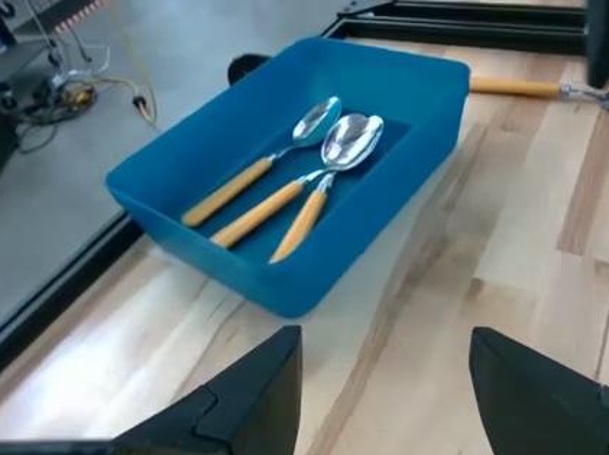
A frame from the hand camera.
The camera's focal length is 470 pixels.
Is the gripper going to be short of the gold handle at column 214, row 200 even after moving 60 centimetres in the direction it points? No
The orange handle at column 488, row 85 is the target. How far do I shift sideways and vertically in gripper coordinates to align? 13.0 centimetres right and 6.4 centimetres up
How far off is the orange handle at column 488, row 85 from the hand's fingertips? Approx. 42.6 centimetres
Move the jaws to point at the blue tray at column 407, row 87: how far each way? 4.4 centimetres right and 6.2 centimetres up
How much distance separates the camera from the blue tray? Approx. 42.2 centimetres
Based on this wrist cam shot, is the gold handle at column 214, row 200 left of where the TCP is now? Yes
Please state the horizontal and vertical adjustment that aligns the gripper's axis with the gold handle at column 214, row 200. 12.4 centimetres left and 3.1 centimetres down
